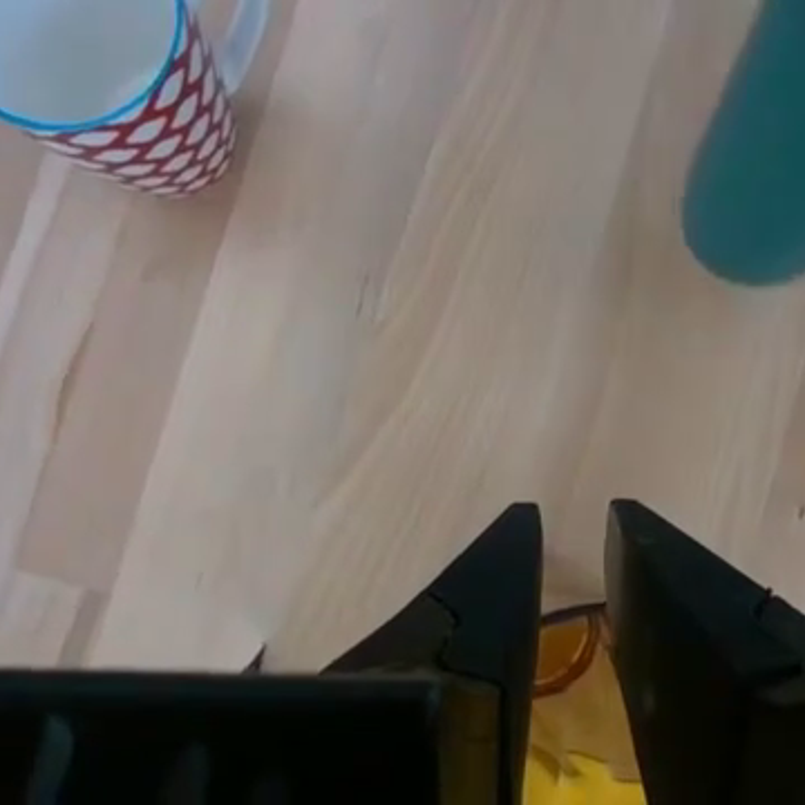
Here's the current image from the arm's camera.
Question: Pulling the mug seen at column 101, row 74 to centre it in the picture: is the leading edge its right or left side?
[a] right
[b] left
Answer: [a] right

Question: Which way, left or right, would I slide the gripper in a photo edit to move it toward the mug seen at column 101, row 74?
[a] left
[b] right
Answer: [a] left

